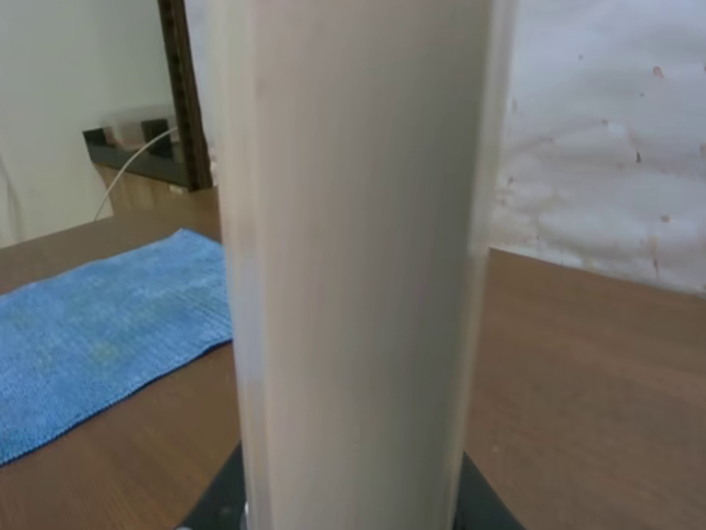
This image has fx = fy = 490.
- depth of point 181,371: 38.9 cm
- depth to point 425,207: 5.0 cm
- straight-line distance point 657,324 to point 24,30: 162.9 cm
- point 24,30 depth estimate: 133.0 cm
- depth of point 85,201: 153.3 cm
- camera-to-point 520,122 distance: 48.6 cm
